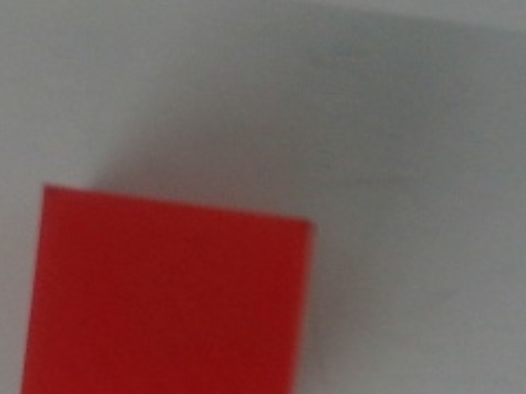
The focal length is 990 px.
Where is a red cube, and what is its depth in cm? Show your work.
Position in the image: (168, 278)
Edge pixels: (32, 319), (296, 354)
Size in pixels = sqrt((296 - 32)^2 + (354 - 319)^2) = 266 px
Actual size ≈ 4.8 cm
Distance from the camera = focal length * actual size / size in pixels = 990 * 4.8 / 266 = 17.9 cm
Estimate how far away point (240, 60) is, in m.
0.228
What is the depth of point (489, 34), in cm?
22.7
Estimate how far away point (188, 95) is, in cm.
22.9
